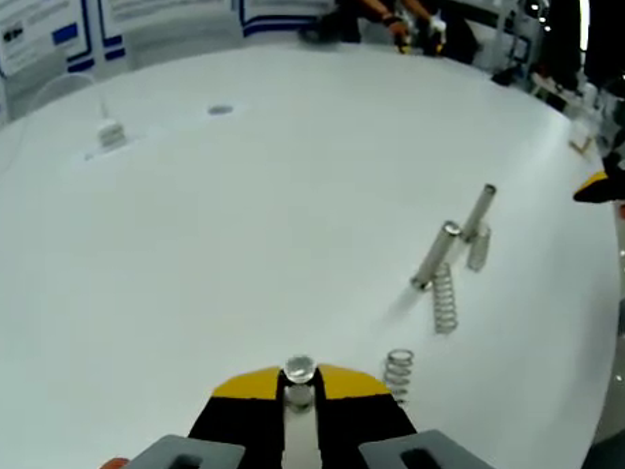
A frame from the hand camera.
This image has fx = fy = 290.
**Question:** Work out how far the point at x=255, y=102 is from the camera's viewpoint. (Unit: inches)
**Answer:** 16.9

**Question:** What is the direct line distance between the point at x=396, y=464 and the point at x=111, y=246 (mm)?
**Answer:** 245

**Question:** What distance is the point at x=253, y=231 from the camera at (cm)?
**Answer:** 22.7

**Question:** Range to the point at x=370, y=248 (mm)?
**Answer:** 224

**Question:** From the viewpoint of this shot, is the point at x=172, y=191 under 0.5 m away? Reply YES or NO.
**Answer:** YES

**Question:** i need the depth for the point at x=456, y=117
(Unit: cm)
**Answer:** 48.8

